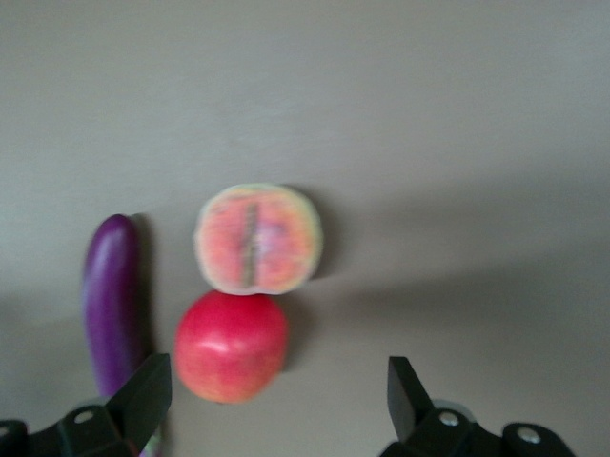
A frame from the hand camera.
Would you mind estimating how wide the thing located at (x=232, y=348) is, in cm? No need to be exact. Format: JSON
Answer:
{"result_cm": 7}
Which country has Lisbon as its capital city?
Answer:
Portugal
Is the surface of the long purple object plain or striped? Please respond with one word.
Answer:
Plain
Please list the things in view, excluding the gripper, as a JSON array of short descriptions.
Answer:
["long purple eggplant-like object", "round red fruit", "round pinkish-orange cut fruit with a pale rim"]
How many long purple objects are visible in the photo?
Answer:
There is one long purple object visible.
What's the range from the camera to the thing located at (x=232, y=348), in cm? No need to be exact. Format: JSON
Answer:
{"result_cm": 23}
